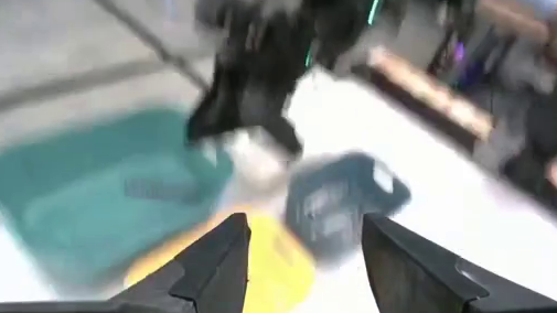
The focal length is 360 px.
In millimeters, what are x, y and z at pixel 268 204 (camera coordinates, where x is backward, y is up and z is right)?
(-472, -64, -13)

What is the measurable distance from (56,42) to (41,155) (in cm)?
200.0

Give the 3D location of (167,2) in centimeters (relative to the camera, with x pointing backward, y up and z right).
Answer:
(-266.0, 113.9, -82.8)

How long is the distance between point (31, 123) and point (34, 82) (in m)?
0.313

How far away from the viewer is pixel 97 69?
1864 millimetres

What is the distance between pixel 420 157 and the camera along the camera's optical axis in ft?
2.047

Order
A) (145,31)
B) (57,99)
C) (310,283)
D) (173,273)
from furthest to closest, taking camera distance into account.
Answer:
1. (145,31)
2. (57,99)
3. (310,283)
4. (173,273)

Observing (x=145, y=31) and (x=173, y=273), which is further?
(x=145, y=31)

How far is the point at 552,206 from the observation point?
1.959 ft

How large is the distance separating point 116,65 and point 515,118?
1.900m

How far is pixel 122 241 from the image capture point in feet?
1.199

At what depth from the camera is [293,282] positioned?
35.9 centimetres

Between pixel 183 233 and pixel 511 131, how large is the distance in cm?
56.0

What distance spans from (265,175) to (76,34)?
6.928ft

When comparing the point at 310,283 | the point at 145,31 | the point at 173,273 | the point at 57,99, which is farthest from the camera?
the point at 145,31

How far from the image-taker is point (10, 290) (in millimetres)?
306

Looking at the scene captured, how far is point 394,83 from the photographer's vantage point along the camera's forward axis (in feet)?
2.455

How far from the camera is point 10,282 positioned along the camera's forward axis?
311 millimetres

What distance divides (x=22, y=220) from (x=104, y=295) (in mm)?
114

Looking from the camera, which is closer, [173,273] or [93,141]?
[173,273]

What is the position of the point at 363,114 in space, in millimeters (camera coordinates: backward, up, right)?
(-687, 80, 161)

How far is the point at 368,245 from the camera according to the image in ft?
0.327
